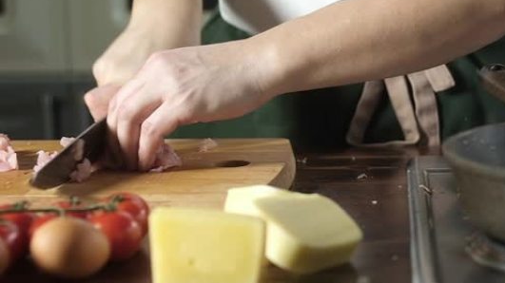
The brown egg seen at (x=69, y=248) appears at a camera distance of 1.161 metres.
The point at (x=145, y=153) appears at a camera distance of 1.467 metres.
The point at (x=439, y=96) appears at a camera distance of 1.704 metres.
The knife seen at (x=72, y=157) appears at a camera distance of 1.437 metres.
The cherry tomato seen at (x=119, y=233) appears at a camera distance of 1.200 metres.
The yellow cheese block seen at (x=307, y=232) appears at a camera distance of 1.178 metres.
